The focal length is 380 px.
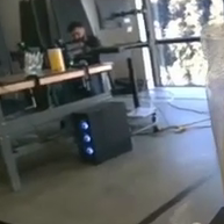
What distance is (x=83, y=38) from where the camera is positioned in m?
3.96

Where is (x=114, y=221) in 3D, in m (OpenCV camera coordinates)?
(0.015, 0.689, 2.405)

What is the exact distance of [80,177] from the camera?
127.92 inches

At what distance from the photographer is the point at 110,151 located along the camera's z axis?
3515 mm

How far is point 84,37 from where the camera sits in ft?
13.17

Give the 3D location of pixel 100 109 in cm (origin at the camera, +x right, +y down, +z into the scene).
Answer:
(-8.4, -1.6, 344.5)

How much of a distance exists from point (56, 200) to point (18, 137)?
1.06 metres

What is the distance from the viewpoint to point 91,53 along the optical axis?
3.90m

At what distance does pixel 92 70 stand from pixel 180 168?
1225 mm

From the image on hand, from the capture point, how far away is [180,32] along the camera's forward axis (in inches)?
200.31

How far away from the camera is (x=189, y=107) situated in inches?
184.01

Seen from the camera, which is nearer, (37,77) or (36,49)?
(37,77)

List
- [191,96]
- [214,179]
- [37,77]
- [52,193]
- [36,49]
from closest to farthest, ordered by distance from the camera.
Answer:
[214,179] → [52,193] → [37,77] → [36,49] → [191,96]

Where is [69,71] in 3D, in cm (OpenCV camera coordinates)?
(-33.8, -33.9, 346.4)

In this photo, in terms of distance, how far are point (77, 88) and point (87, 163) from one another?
737 mm

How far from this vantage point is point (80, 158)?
3715 mm

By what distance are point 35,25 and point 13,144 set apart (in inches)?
45.66

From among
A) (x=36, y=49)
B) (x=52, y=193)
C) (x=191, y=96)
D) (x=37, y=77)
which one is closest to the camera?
(x=52, y=193)

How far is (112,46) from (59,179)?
4.893 feet

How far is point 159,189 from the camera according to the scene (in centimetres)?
271.1

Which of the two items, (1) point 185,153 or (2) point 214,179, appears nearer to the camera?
(2) point 214,179

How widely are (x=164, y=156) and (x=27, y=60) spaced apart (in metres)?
1.46
